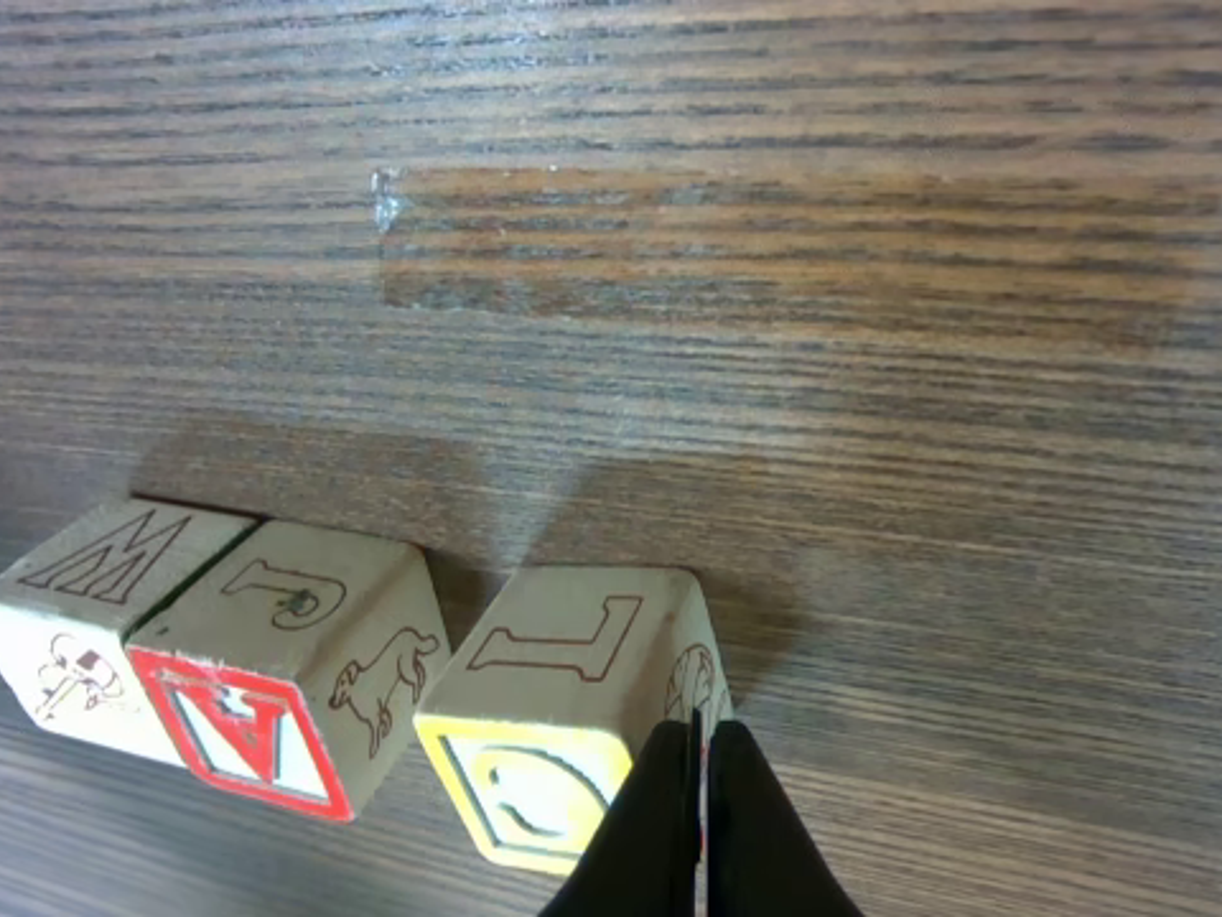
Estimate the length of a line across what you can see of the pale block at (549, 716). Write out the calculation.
True size ≈ 4.2 cm
Opposite edges: (456, 806), (693, 579)
Size in the image = sqrt((693 - 456)^2 + (806 - 579)^2) = 328 px
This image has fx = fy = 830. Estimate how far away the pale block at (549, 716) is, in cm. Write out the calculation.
Distance = focal length * true size / size in the image = 830 * 4.2 / 328 = 10.6 cm
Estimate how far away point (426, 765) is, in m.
0.161
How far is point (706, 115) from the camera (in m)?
0.084
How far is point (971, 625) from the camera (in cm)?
10.7
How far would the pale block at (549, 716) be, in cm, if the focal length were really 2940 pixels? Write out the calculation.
Distance = focal length * true size / size in the image = 2940 * 4.2 / 328 = 37.6 cm
